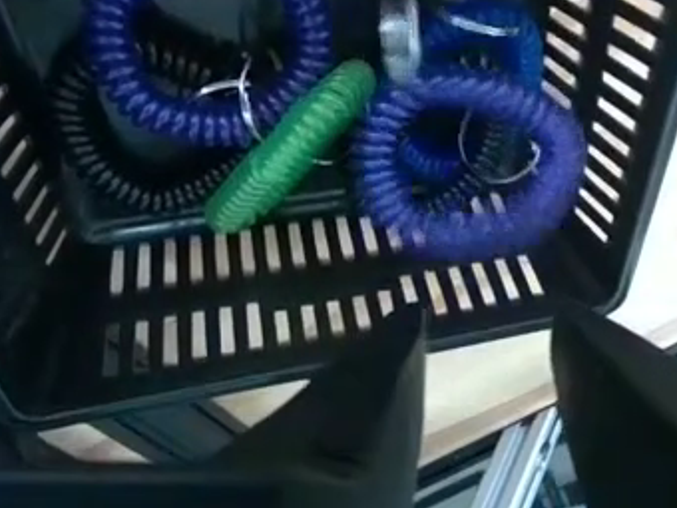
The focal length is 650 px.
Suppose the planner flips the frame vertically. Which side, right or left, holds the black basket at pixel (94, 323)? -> left
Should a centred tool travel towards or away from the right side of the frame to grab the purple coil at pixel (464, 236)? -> towards
